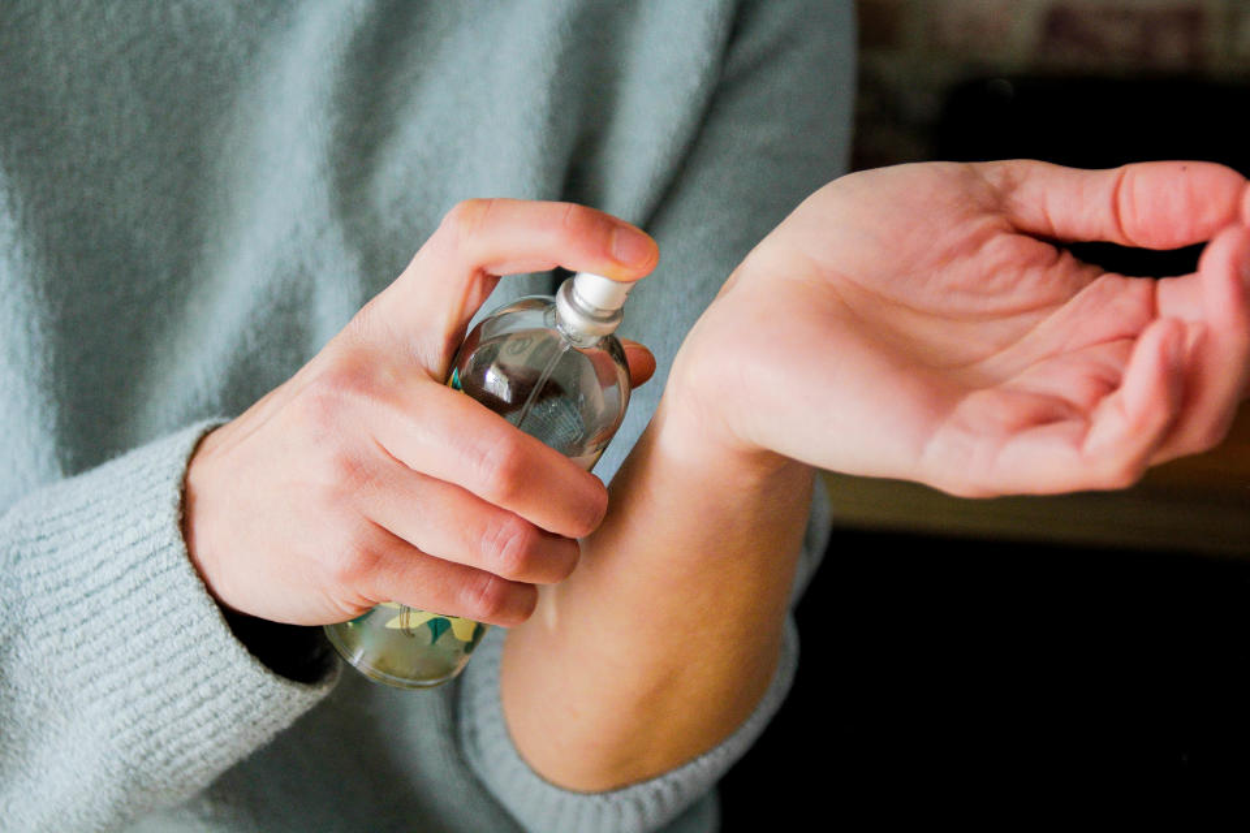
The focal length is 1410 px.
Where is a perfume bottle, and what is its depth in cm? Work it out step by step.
Position in the image: (541, 401)
Edge pixels: (384, 682), (599, 276)
Size in the image = √((599 - 384)² + (682 - 276)²) = 459 px
Actual size ≈ 13.2 cm
Distance from the camera = focal length × actual size / size in the image = 1410 × 13.2 / 459 = 40.5 cm
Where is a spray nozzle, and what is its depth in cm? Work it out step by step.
Position in the image: (591, 303)
Edge pixels: (556, 307), (624, 300)
Size in the image = √((624 - 556)² + (307 - 300)²) = 68 px
Actual size ≈ 1.8 cm
Distance from the camera = focal length × actual size / size in the image = 1410 × 1.8 / 68 = 37.3 cm
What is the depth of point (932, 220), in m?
0.365
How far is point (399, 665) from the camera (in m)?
0.456
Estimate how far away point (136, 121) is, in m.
0.493
